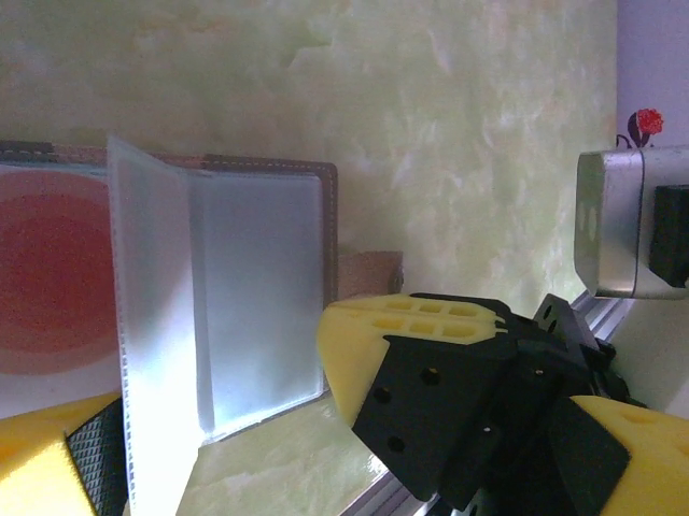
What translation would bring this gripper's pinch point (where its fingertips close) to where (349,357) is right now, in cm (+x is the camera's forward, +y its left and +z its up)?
(4.7, -0.1, -0.4)

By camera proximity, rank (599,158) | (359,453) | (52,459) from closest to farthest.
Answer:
(52,459), (599,158), (359,453)

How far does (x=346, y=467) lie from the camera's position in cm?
20.8

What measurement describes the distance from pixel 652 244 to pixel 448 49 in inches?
6.99

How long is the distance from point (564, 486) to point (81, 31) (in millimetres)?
181

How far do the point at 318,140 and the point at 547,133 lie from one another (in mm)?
240

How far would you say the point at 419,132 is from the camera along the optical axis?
0.743 ft

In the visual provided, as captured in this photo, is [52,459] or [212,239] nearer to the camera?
[52,459]

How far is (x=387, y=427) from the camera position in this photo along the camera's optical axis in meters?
0.14

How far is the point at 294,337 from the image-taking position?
17.0cm

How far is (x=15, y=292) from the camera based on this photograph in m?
0.11

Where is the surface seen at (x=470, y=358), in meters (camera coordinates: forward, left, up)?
(0.120, -0.036, -0.029)

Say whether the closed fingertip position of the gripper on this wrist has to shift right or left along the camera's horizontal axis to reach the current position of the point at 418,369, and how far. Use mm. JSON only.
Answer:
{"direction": "right", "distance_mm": 21}

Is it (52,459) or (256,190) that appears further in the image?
(256,190)

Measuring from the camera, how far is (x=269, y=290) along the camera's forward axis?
159 mm

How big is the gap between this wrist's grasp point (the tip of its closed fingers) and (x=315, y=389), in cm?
9.2

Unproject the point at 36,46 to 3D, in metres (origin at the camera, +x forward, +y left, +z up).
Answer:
(0.113, 0.083, 0.057)

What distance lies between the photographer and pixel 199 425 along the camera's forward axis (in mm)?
143

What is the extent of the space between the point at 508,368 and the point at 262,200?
0.10 metres

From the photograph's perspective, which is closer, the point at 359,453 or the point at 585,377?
the point at 585,377

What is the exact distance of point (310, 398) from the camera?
18.2 centimetres

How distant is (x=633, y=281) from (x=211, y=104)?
0.14 metres

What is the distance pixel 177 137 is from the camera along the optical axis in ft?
0.46

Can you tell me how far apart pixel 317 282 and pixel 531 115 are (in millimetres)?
237

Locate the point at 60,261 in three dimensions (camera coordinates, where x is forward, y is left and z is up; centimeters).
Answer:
(11.6, 7.9, -0.1)

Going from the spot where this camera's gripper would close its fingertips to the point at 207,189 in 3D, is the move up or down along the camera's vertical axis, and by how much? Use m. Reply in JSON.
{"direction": "up", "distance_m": 0.052}

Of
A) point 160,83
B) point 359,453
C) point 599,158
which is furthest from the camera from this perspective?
point 359,453
